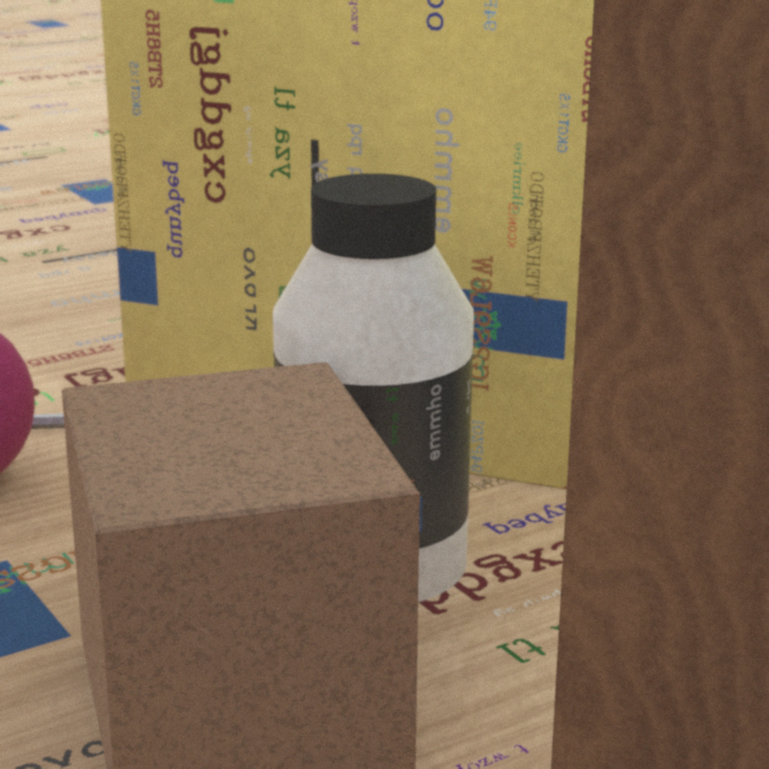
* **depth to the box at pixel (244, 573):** 27.7 cm
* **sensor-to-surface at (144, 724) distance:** 28.3 cm
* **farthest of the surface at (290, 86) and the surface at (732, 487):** the surface at (290, 86)
